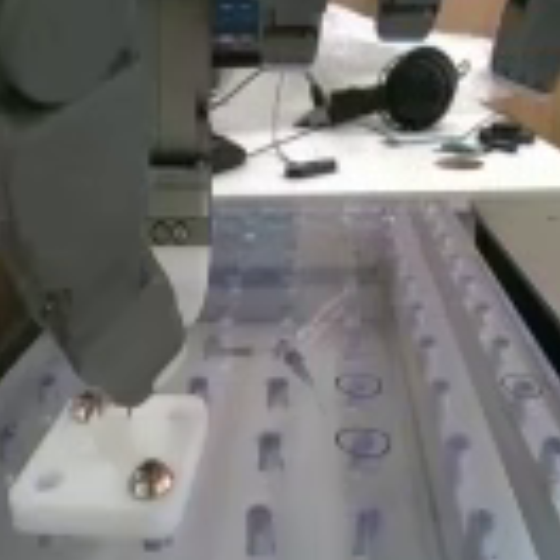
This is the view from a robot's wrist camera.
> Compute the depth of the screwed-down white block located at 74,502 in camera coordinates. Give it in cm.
12.9 cm.
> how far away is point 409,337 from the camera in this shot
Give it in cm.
20.3 cm.
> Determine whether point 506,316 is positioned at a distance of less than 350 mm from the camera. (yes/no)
Yes.
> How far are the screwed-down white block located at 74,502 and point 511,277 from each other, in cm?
20.3 cm.
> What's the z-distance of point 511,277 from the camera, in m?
0.261 m.
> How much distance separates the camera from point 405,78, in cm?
86.5 cm.
